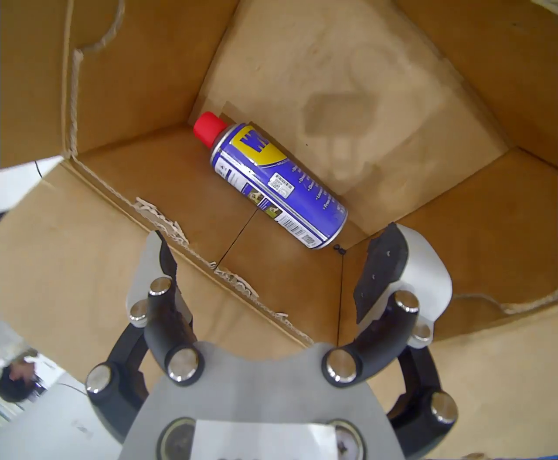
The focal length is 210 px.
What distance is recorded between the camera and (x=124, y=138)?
0.192 meters

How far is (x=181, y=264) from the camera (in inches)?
6.35

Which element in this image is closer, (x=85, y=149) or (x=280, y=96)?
(x=85, y=149)

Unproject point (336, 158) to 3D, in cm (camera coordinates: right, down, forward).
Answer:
(7.8, -7.3, 23.8)

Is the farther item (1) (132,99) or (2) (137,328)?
(1) (132,99)

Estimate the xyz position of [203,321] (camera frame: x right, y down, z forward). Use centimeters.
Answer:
(-4.8, 7.4, 15.3)

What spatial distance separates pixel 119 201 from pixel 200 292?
92 mm

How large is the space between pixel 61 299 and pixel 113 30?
178 millimetres

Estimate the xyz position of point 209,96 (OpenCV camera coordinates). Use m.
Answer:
(-0.072, -0.151, 0.247)

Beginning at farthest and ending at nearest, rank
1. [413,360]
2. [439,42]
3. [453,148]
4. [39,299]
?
[453,148] → [439,42] → [39,299] → [413,360]

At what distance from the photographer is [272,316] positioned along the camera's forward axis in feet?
0.578

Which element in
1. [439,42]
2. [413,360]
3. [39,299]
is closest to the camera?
[413,360]

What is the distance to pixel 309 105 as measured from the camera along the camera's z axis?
0.217 m

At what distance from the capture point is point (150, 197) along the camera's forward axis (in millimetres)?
174

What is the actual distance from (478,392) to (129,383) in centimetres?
20.7

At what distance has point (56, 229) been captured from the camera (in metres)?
0.134

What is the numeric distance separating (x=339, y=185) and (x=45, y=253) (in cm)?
27.0

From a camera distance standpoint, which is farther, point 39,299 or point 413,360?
point 39,299

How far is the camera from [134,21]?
0.133 m

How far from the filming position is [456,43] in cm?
13.6

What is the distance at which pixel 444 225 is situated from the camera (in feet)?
0.612

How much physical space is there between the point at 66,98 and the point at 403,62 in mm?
265

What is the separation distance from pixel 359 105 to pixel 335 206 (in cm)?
10.4
